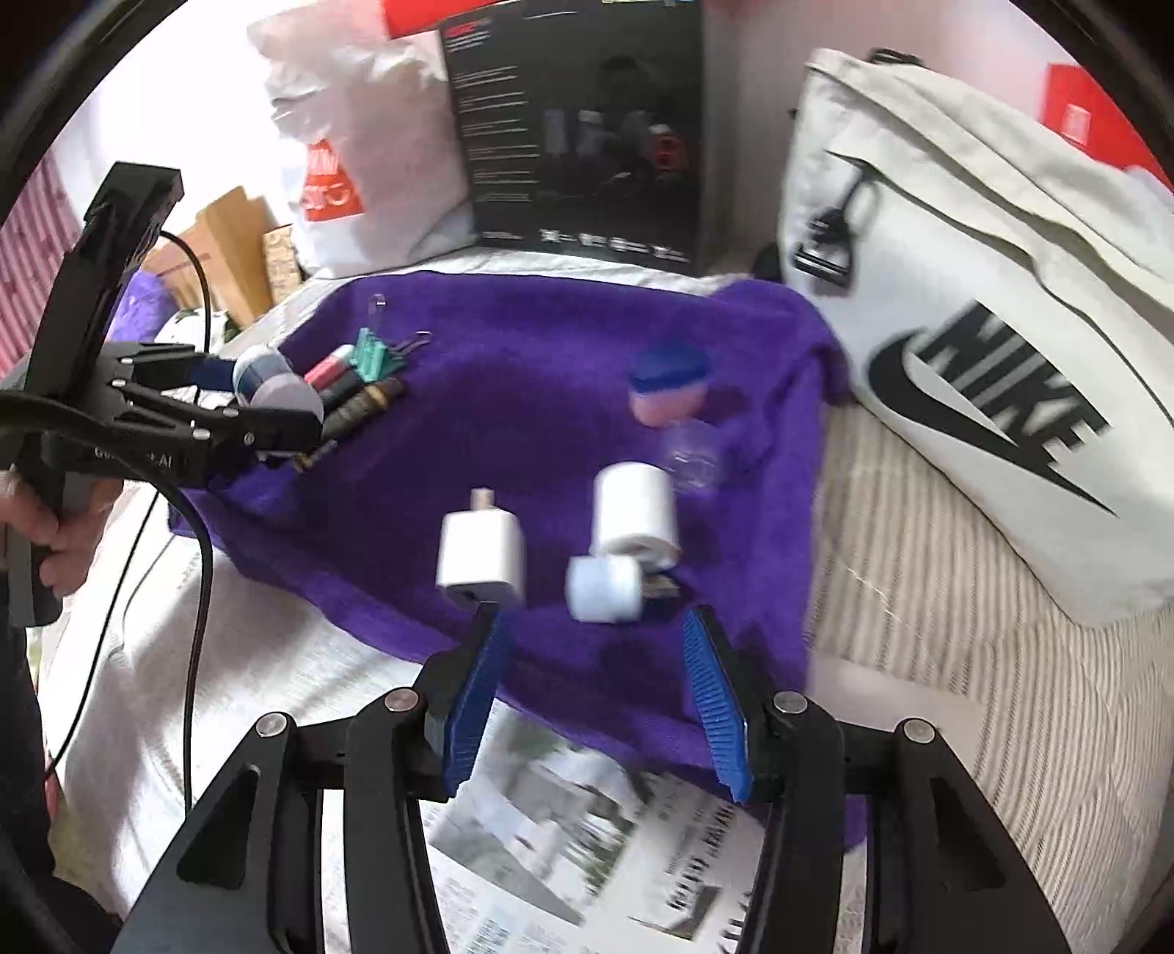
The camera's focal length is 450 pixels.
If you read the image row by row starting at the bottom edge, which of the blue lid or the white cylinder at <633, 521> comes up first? the white cylinder
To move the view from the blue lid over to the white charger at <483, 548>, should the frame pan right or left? left
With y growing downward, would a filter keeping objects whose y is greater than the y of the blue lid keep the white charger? yes
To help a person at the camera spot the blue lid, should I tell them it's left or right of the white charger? right
